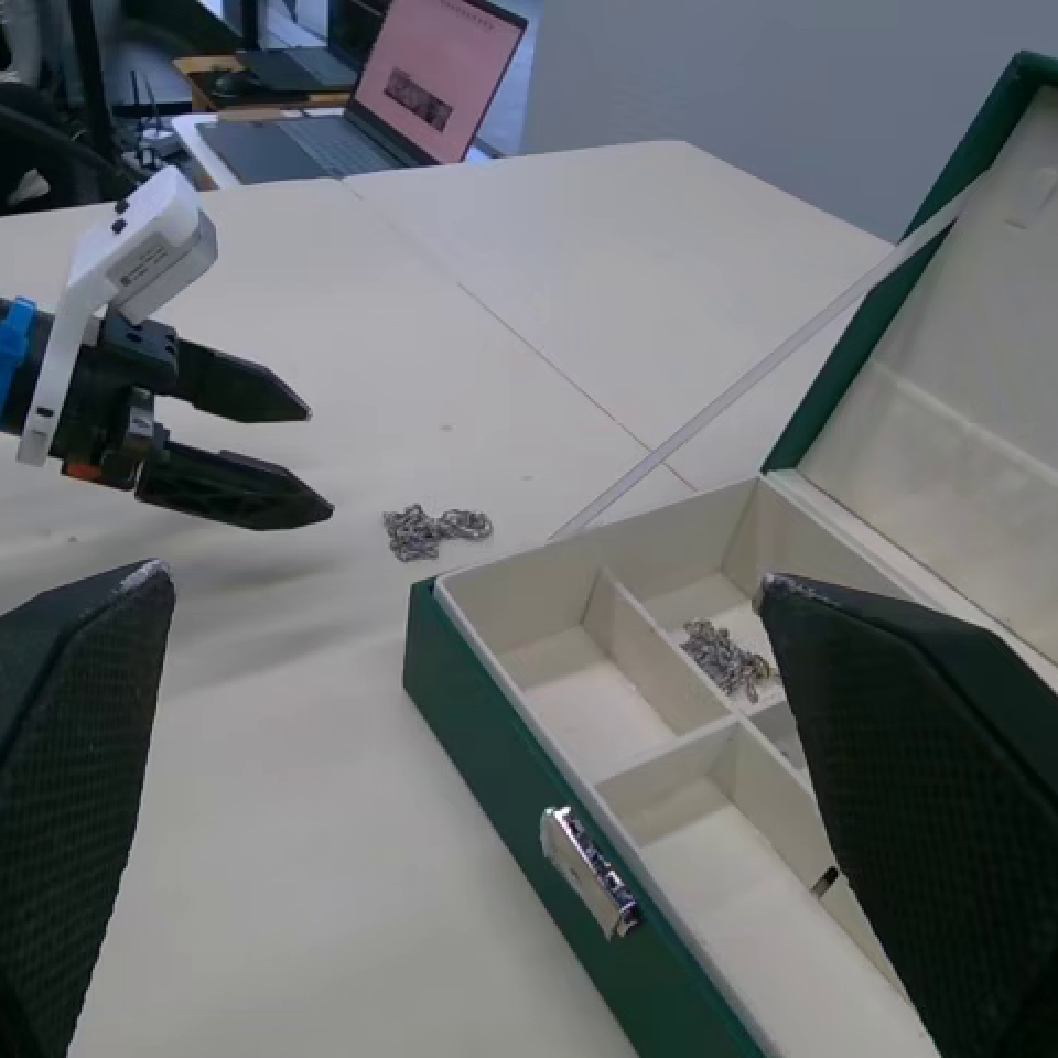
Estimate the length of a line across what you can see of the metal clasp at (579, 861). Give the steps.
Real size ≈ 3.8 cm
Endpoints: (543, 811), (629, 931)
Size in the image = sqrt((629 - 543)^2 + (931 - 811)^2) = 148 px
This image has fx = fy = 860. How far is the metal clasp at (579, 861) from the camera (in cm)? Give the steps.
Distance from the camera = focal length * real size / size in the image = 860 * 3.8 / 148 = 22.1 cm
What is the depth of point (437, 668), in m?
0.304
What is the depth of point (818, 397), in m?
0.351
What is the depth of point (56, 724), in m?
0.067
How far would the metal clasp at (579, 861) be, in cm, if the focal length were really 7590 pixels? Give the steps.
Distance from the camera = focal length * real size / size in the image = 7590 * 3.8 / 148 = 194.9 cm
